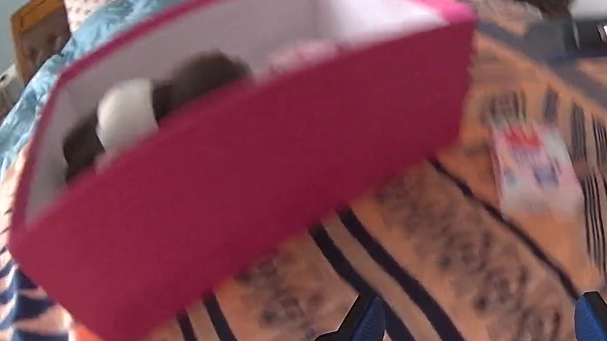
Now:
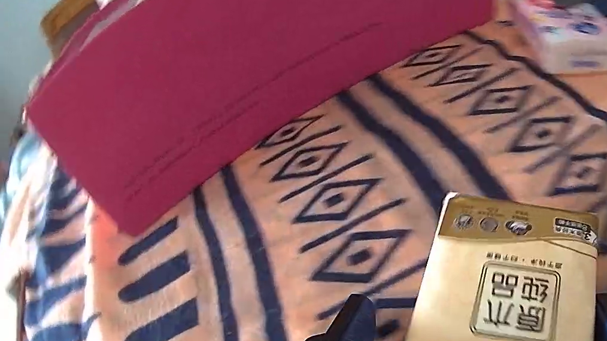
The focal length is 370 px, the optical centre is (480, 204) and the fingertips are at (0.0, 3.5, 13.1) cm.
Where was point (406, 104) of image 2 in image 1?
[377, 251]
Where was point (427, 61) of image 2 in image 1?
[396, 197]
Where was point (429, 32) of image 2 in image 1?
[398, 162]
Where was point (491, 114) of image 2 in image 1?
[456, 263]
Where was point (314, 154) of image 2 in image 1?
[294, 294]
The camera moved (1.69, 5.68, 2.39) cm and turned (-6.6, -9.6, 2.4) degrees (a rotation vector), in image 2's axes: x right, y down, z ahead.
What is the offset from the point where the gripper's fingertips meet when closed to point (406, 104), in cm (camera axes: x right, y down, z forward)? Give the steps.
In image 1: (377, 251)
Lens distortion: small
Corrected for the turn = (377, 251) rotated by (6.6, 9.6, -2.4) degrees = (443, 210)
Parallax in y = 210 - 104 = 106 px
Pixels from centre = 210 - 204 = 6 px
Depth = (focal length · move down - pixels from centre · move ahead) / parallax = (370 · 5.68 - 6 · 2.39) / 106 = (2101.6 - 14.34) / 106 = 2087.26 / 106 = 19.7 cm
Right of the camera ≈ -4.1 cm
Down from the camera ≈ -5.6 cm
Offset = (right, down, depth) - fingertips = (-4.1, -5.6, 19.7) - (0.0, 3.5, 13.1) = (-4.1, -9.1, 6.6) cm
Between the fingers? no
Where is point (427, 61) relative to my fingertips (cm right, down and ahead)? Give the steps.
In image 1: (396, 197)
Lens distortion: too large to triangulate
Depth ≈ 21.6 cm
Right of the camera ≈ -3.3 cm
Down from the camera ≈ -8.9 cm
Offset = (right, down, depth) - fingertips = (-3.3, -8.9, 21.6) - (0.0, 3.5, 13.1) = (-3.3, -12.4, 8.5) cm
Between the fingers? no
